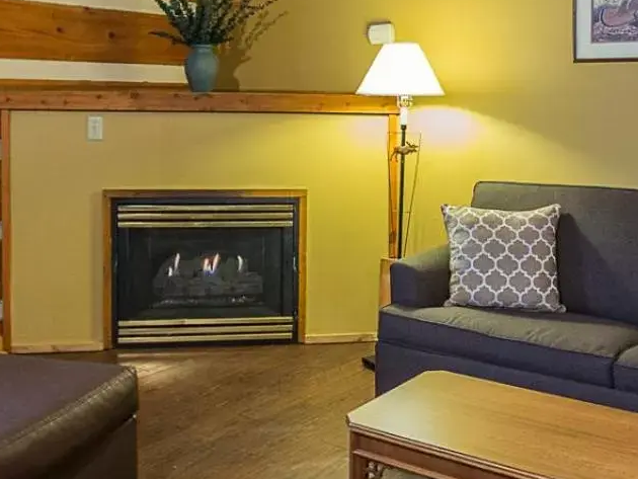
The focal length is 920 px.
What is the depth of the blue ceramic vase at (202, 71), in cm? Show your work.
Endpoints: (201, 43), (201, 93)
Real size ~ 24.5 cm
Apparent size = 93 - 43 = 50 px
Depth = focal length * real size / apparent size = 920 * 24.5 / 50 = 450.8 cm
